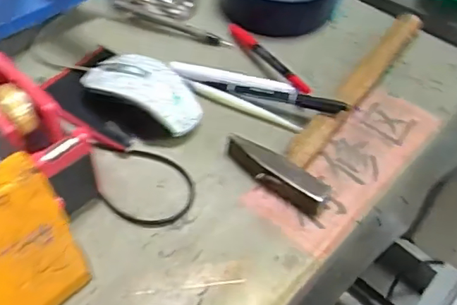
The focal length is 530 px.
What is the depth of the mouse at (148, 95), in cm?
48.3
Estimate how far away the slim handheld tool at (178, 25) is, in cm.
58.2
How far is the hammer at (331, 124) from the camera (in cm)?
51.2
